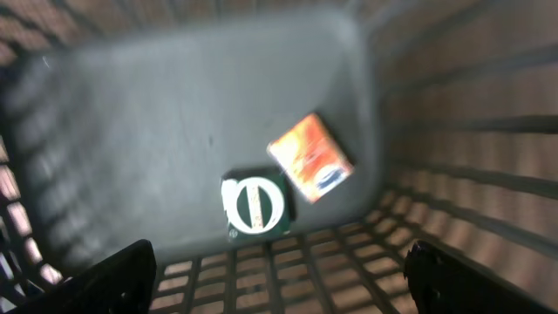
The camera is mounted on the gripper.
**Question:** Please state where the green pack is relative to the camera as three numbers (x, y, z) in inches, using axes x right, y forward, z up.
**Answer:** -1.0, 11.4, -1.9

